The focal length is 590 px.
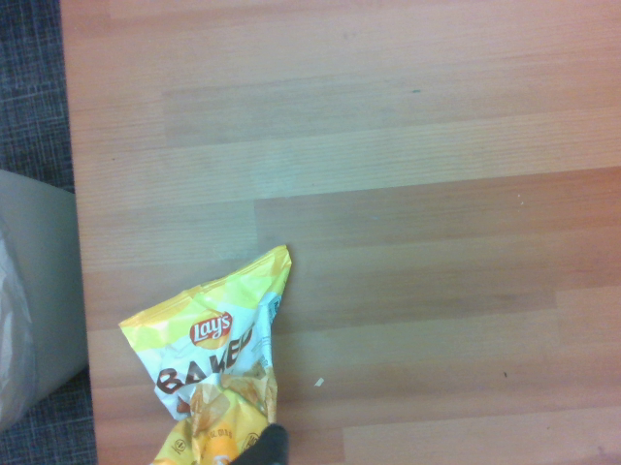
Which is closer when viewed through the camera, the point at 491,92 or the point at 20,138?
the point at 491,92

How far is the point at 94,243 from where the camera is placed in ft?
1.463

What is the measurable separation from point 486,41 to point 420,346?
237 mm

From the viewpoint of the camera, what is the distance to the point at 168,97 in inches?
17.68

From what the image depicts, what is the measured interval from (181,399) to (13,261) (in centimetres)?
28.0

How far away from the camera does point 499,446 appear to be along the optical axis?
440mm

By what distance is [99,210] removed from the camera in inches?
17.59

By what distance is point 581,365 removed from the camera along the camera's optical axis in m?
0.442

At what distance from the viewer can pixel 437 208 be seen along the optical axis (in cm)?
44.6

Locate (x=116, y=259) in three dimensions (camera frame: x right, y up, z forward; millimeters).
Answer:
(-146, -20, 445)

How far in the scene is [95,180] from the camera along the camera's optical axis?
0.447 meters

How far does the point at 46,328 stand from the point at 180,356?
29.6 centimetres

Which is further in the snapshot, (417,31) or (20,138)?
(20,138)

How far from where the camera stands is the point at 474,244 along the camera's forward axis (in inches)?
17.51

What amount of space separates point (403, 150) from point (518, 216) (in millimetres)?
100

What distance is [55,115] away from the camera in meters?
1.026

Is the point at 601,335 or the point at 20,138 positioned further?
the point at 20,138

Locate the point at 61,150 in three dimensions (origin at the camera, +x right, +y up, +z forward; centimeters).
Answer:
(-43.0, 14.3, 102.3)

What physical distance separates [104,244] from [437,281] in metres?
0.253

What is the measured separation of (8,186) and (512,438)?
1.833 ft

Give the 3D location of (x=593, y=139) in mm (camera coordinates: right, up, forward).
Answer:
(213, 71, 447)
